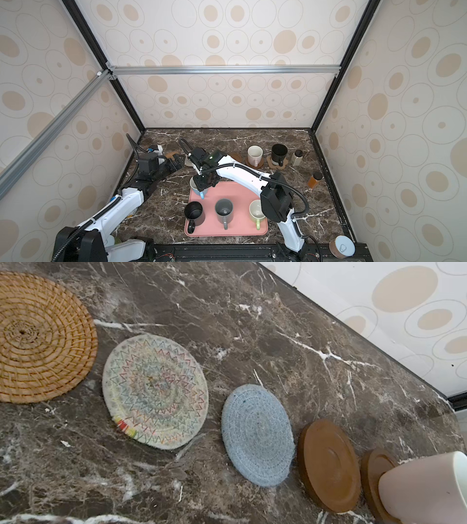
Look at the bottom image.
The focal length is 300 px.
Query: Roughly how far is the tan rattan coaster at x=15, y=336 from the brown wooden disc at x=331, y=467 in the actual scene?
Result: around 365 millimetres
Query: Tell me how wide the cream woven coaster at x=155, y=391 is.
Result: around 106 millimetres
